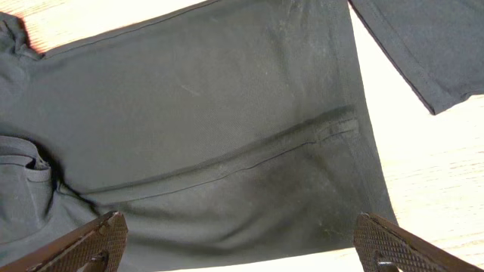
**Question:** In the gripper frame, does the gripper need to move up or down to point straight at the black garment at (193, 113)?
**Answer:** down

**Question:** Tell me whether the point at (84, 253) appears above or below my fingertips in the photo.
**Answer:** below

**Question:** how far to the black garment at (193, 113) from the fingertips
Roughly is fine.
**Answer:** 211 millimeters

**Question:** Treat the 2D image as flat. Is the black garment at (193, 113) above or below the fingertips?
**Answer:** above

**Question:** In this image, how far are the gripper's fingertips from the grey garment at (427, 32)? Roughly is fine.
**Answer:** 276 millimeters

